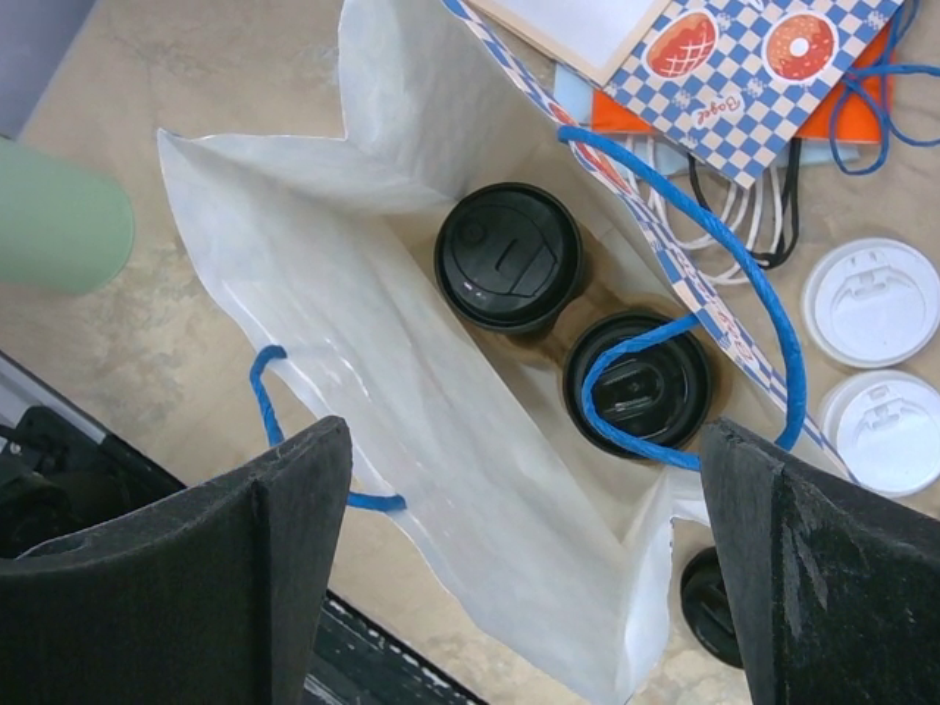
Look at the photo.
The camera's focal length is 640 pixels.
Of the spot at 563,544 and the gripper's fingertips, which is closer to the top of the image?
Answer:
the gripper's fingertips
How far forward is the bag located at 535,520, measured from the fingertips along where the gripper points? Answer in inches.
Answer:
2.5
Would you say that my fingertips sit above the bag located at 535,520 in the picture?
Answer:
yes
